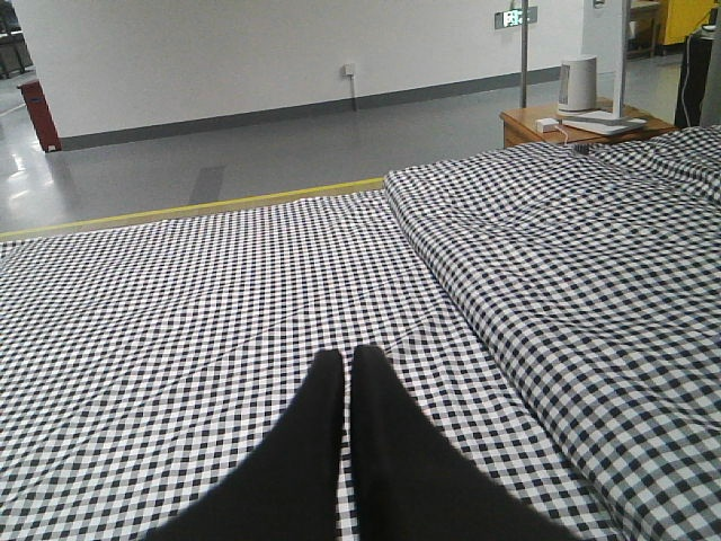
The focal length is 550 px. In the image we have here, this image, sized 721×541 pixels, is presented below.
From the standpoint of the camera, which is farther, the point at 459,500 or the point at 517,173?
the point at 517,173

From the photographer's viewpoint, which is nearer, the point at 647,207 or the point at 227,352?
the point at 227,352

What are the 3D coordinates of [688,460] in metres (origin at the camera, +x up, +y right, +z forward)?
(-0.200, 0.319, 0.528)

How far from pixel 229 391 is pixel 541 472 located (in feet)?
1.447

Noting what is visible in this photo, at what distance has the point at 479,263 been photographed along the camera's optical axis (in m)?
0.947

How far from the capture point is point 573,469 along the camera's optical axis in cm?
63.5

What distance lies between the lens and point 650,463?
540mm

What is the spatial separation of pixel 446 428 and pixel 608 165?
85.9cm

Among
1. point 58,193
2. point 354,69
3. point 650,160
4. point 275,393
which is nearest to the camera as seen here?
point 275,393

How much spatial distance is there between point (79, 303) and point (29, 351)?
155mm

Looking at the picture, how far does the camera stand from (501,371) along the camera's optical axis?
792 mm

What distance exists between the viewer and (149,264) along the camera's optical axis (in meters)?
1.270

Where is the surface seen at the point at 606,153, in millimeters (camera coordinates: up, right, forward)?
(238, 658, 1437)

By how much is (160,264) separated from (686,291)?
101.4 cm

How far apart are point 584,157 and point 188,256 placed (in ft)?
3.100

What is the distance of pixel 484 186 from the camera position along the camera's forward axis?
1.274 metres

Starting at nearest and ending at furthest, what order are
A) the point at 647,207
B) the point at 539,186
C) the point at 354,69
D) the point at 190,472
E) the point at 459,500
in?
the point at 459,500 → the point at 190,472 → the point at 647,207 → the point at 539,186 → the point at 354,69

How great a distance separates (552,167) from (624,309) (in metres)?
0.572

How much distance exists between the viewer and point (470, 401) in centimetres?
75.0

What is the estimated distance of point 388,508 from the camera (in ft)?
0.209

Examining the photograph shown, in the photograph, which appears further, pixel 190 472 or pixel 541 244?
pixel 541 244

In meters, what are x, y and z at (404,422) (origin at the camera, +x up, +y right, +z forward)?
(-0.027, 0.009, 0.086)

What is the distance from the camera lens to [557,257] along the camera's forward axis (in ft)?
3.015
